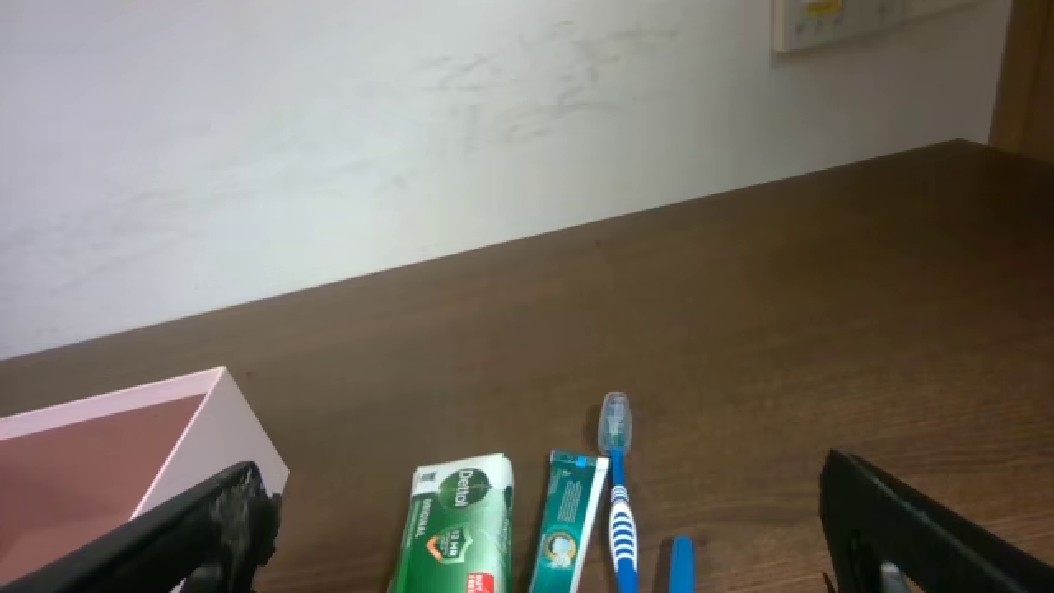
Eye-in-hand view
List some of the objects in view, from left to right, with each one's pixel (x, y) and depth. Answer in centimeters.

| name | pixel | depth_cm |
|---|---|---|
| white open box | [74, 473] | 34.1 |
| green Dettol packet | [457, 539] | 25.2 |
| green toothpaste tube | [577, 481] | 29.1 |
| blue and white toothbrush | [615, 427] | 31.0 |

